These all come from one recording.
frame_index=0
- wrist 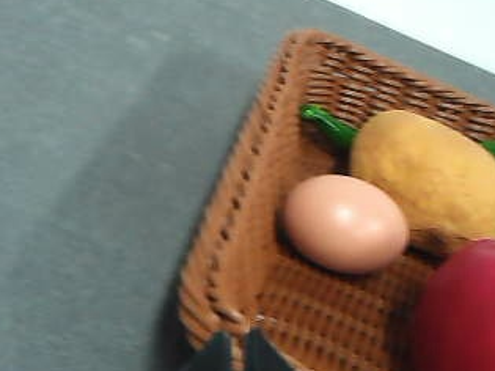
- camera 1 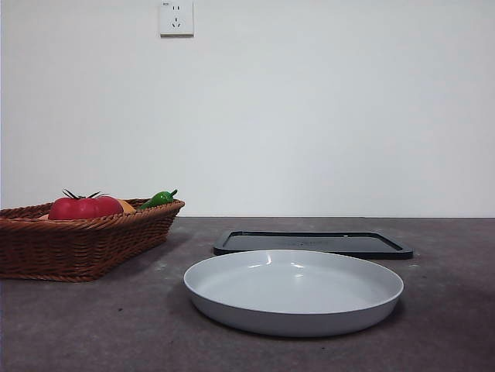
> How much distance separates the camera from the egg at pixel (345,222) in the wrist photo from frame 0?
31.2 cm
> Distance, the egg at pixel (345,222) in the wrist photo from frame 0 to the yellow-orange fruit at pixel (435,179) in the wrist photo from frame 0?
6.0 cm
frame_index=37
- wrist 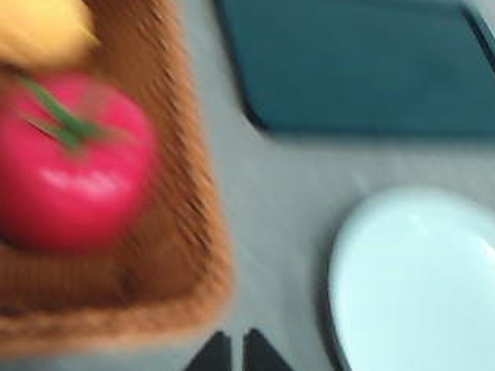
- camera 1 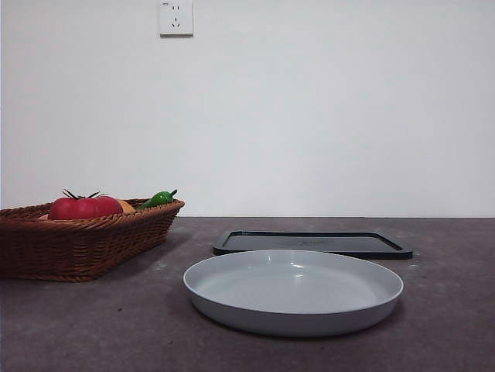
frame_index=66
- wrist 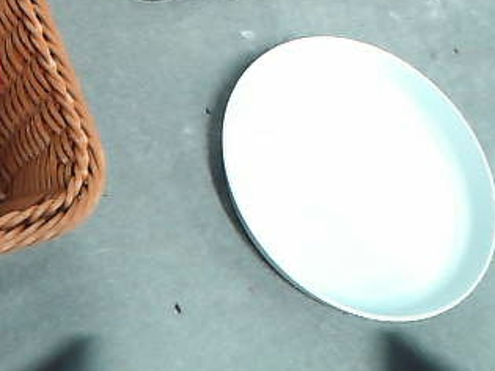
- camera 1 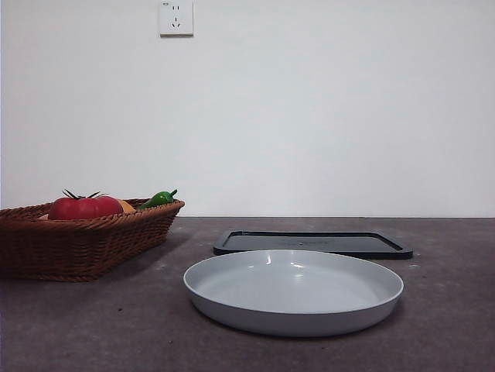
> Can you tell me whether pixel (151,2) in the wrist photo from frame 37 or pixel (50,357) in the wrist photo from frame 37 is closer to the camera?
pixel (50,357) in the wrist photo from frame 37
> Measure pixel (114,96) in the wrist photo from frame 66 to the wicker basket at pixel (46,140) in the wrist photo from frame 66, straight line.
8.5 cm
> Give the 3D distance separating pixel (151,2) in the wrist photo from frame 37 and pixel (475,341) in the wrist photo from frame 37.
27.9 cm
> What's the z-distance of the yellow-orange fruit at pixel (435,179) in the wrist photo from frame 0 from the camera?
34.3 cm
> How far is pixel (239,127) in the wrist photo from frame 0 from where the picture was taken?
43.2 cm
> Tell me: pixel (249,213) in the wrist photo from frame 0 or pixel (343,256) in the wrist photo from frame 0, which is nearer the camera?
pixel (249,213) in the wrist photo from frame 0
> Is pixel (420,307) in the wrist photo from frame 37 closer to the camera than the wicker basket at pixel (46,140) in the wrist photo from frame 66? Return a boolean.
false
